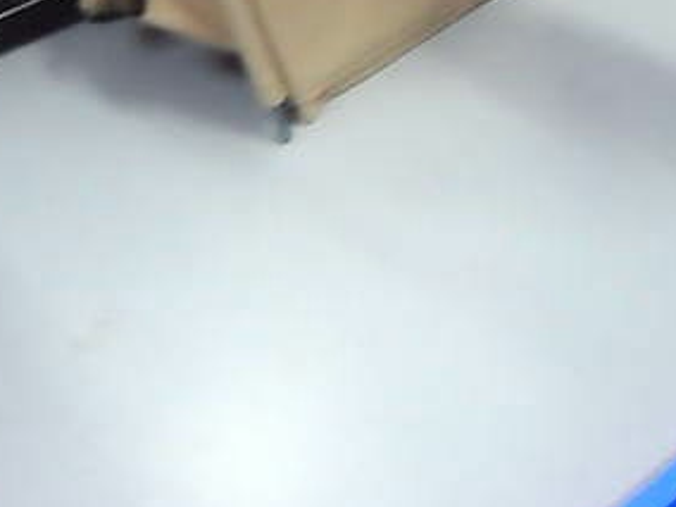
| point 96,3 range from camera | 409 millimetres |
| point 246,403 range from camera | 334 millimetres |
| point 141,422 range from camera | 329 millimetres |
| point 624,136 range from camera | 427 millimetres |
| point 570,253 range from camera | 379 millimetres |
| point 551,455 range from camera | 318 millimetres |
